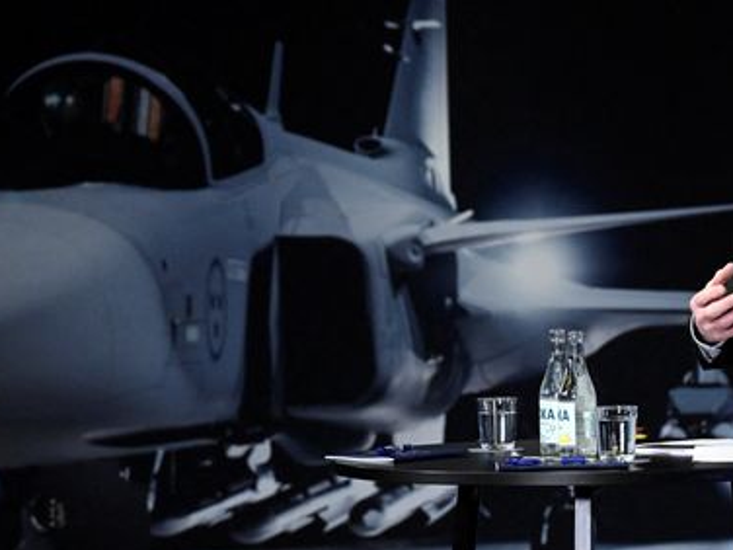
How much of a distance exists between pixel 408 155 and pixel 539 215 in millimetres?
464

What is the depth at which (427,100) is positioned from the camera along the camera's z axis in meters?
4.42

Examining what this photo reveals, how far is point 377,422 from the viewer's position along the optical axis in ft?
14.3

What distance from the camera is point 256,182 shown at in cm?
418

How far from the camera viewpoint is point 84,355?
3.84 meters

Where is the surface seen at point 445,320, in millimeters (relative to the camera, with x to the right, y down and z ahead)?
(242, 141, 4486)

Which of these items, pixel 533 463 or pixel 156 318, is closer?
pixel 533 463

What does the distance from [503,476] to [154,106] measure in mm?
2393

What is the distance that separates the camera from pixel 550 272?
178 inches

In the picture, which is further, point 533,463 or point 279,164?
point 279,164

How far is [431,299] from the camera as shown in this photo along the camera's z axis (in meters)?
4.48

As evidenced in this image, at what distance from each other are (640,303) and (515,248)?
440 millimetres

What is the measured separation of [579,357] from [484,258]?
2171 mm

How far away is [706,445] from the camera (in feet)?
7.66

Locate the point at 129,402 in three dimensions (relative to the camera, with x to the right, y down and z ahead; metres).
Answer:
(-0.63, 0.34, 3.95)

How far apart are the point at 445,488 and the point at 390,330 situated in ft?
1.64

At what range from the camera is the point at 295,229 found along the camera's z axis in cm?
425

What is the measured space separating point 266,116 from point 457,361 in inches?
37.5

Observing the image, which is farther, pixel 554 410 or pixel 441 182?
pixel 441 182

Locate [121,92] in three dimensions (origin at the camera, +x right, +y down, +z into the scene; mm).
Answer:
(-660, -493, 3999)

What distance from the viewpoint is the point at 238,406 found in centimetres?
416
